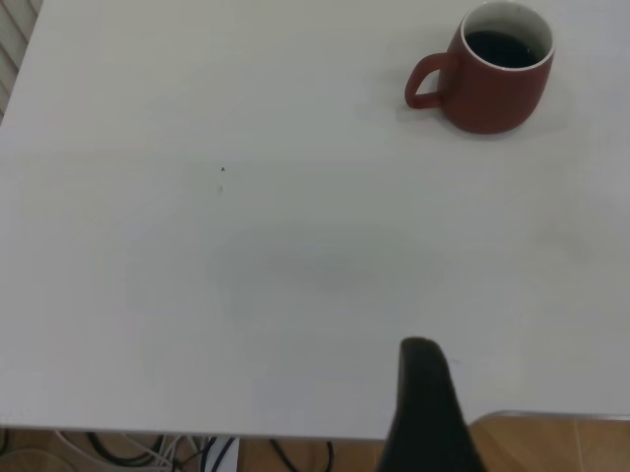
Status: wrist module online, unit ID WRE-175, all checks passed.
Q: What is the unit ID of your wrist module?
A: The wrist module's unit ID is WRE-175.
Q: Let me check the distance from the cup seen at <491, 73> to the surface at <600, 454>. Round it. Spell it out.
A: One hundred thirty centimetres.
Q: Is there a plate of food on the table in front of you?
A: No, there isn't.
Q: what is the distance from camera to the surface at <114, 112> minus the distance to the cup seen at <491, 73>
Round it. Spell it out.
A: Nine centimetres.
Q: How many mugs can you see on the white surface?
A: I can see one mug on the white surface.
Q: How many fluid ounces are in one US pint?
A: There are 16 US fluid ounces in one US pint.
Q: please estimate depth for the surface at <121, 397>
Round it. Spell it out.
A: Forty-seven centimetres.
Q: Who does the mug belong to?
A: I can't tell from the photo who owns the mug.
